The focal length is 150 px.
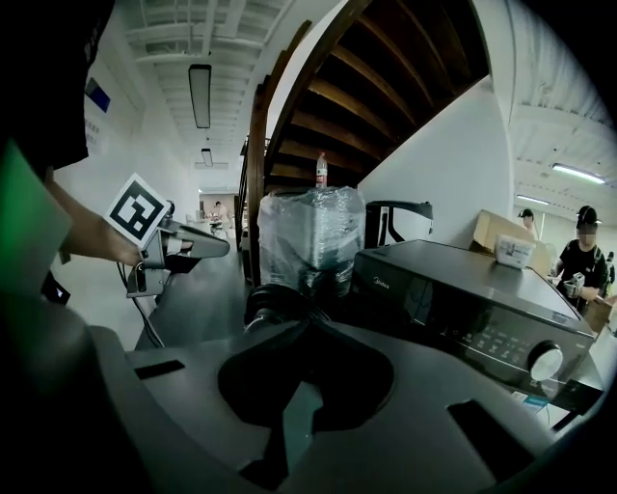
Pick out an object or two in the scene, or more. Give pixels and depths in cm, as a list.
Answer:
- open door (393, 281): 30.5 cm

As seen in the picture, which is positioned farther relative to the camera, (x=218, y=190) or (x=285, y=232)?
(x=218, y=190)

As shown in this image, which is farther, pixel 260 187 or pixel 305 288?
pixel 260 187

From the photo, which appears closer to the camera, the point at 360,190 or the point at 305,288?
the point at 305,288

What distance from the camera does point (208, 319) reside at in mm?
1188

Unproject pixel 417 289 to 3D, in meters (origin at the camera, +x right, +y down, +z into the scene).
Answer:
(0.219, 0.084, 0.254)

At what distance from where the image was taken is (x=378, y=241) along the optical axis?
1227 mm

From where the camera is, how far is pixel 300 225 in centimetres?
70.3

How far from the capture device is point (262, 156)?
1259mm

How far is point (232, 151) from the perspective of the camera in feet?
9.888

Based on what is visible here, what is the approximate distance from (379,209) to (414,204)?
0.293 meters

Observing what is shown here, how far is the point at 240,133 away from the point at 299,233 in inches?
118.94

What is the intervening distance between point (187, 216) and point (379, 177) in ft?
13.165

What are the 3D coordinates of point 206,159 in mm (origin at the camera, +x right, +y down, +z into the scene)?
(-2372, -2037, 2598)

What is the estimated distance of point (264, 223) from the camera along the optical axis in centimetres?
91.2

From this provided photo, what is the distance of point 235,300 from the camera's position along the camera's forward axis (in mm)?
1542

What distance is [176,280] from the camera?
1.763m

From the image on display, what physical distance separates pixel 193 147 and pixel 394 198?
4.195 meters
